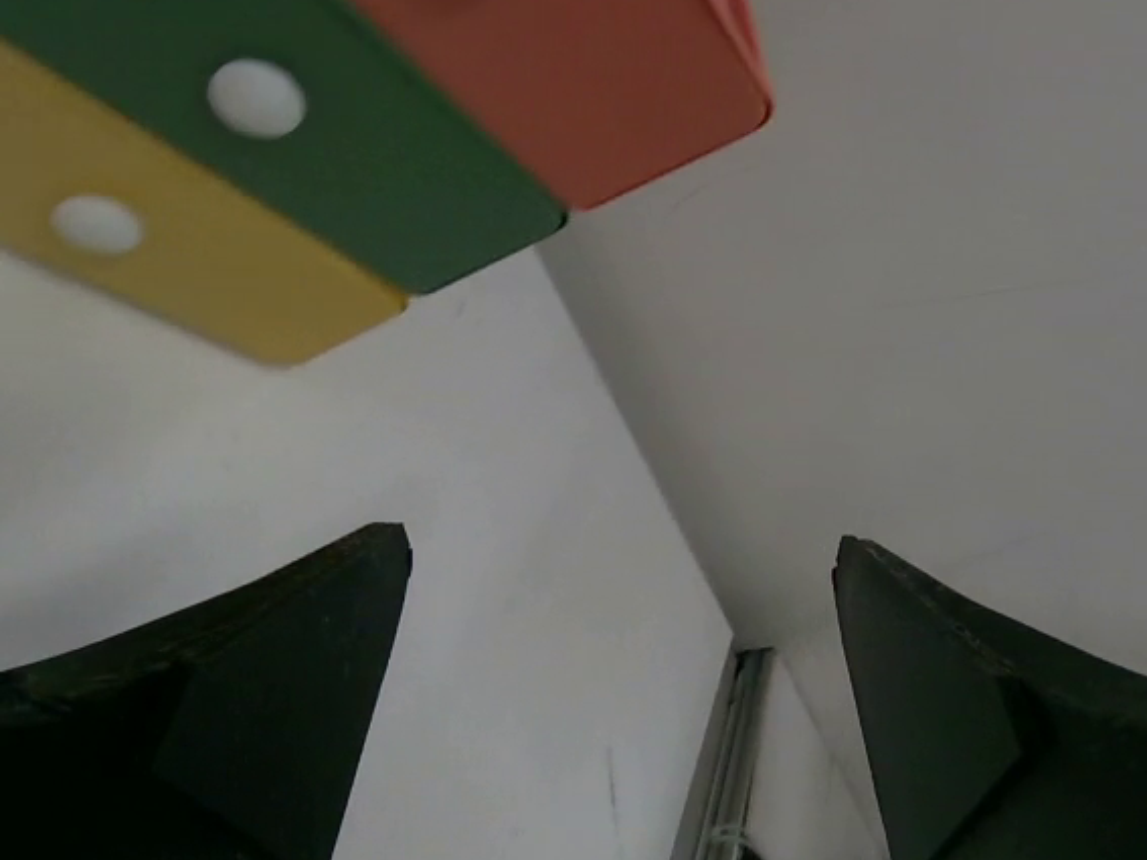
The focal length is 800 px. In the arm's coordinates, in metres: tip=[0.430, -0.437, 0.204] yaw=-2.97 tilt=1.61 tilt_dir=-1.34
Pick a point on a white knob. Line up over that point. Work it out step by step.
White knob: at (253, 96)
Going straight down, the gripper lands at: (77, 750)
Error right in the picture ≈ -0.083 m (as if seen from straight overhead; perspective puts the point's pixel right of the landing spot)
Error up in the picture ≈ 0.112 m
Picture right, in the arm's axes = (cos(yaw), sin(yaw)) = (cos(-2.97), sin(-2.97)) = (-0.985, -0.171)
Picture up, in the arm's axes = (-sin(yaw), cos(yaw)) = (0.171, -0.985)
Move = error right × picture right + error up × picture up = -0.083 × (-0.985, -0.171) + 0.112 × (0.171, -0.985) = (0.101, -0.096) m
Goal = tip + move = (0.430, -0.437) + (0.101, -0.096) = (0.531, -0.533) m
Length of the move = √(0.101² + (-0.096)²) = 0.139 m
Lined up before the move (within 0.02 m)? 0.139 ≥ 0.02, so no
